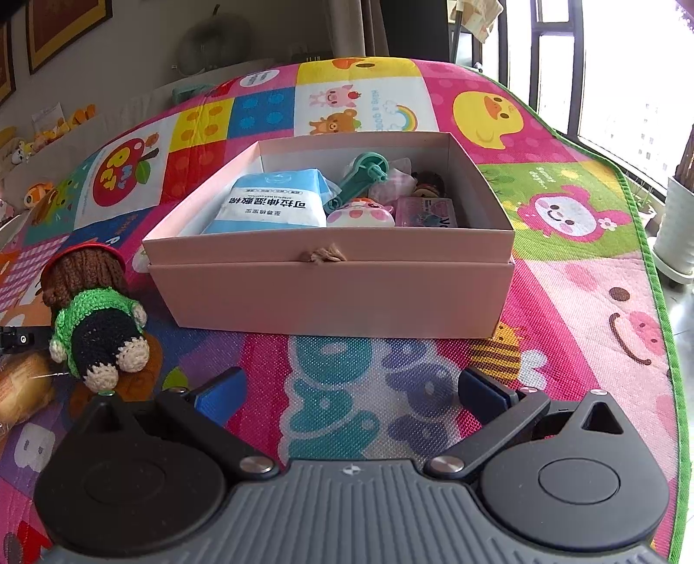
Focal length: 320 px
- proximity winner the spot at pixel column 266, row 345 vs the spot at pixel column 470, row 277: spot at pixel column 470, row 277
- closer to camera (the spot at pixel column 526, row 75 vs the spot at pixel column 245, row 306): spot at pixel column 245, row 306
- crocheted doll position in the image: column 93, row 313
- the play mat @ column 564, row 304 z distance from camera (millimeters): 185
- pink cardboard box pixel: column 330, row 295
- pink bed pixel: not found
